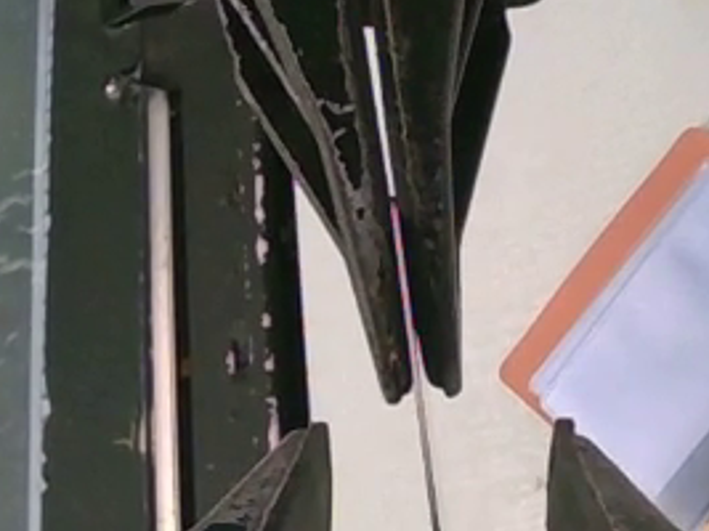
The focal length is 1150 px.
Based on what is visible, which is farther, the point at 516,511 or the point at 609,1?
the point at 609,1

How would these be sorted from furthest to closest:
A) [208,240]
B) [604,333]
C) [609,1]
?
[208,240] → [609,1] → [604,333]

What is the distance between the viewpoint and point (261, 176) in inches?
18.50

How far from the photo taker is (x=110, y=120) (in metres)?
0.53

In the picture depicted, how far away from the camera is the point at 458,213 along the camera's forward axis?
0.18 meters

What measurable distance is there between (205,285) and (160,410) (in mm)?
53

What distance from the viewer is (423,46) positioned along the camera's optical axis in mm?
162

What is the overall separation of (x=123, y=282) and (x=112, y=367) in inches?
1.47

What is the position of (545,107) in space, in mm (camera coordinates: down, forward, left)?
(-55, 404, -68)

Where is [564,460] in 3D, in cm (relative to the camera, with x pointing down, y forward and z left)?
(2.3, 13.2, -2.5)

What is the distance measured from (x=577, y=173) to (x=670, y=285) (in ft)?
0.20

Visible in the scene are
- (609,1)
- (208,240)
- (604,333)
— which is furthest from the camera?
(208,240)

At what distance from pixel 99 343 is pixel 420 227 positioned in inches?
13.49

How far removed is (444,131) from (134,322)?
0.33 metres

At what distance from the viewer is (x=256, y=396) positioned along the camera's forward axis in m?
0.43

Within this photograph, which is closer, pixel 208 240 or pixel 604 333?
pixel 604 333

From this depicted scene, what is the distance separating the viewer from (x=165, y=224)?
48.9cm

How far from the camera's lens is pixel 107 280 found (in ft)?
1.63

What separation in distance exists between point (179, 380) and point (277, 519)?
358 mm

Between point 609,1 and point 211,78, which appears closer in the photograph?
point 609,1

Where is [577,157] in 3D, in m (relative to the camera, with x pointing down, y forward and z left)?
(-0.036, 0.389, -0.077)

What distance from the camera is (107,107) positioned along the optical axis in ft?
1.75

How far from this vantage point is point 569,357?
1.183 ft
